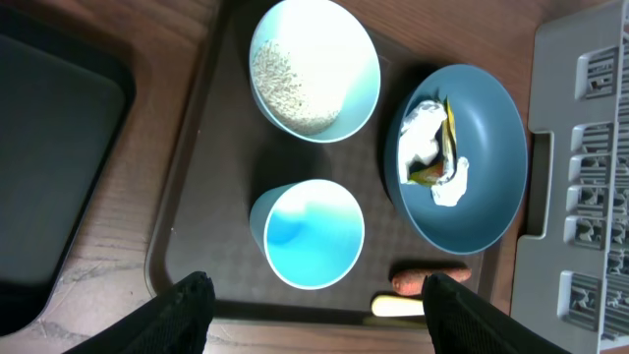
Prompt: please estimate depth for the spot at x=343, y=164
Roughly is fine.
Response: 33 cm

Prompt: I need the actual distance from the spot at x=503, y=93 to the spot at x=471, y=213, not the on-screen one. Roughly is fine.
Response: 15 cm

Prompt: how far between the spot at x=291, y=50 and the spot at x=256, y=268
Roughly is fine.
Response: 20 cm

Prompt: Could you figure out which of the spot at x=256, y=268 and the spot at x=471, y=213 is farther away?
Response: the spot at x=471, y=213

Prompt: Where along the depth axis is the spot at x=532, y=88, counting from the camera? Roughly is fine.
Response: 47 cm

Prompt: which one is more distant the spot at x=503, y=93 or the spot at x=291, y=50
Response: the spot at x=503, y=93

